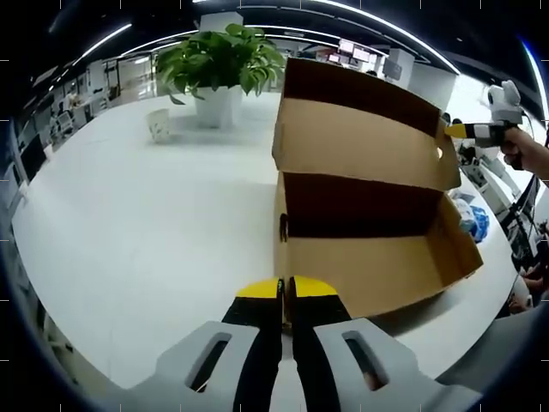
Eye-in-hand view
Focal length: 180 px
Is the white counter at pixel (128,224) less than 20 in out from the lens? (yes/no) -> yes
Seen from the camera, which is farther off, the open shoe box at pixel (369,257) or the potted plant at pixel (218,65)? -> the potted plant
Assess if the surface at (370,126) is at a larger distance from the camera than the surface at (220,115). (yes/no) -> no
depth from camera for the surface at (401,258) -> 8.5 in
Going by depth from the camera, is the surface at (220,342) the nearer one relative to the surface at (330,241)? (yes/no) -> yes
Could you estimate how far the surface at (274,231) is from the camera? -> 9.1 in
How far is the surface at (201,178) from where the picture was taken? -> 12.2 in
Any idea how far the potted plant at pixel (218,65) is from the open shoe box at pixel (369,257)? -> 19.0 in
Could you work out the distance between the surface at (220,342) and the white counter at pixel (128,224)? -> 11.0 in
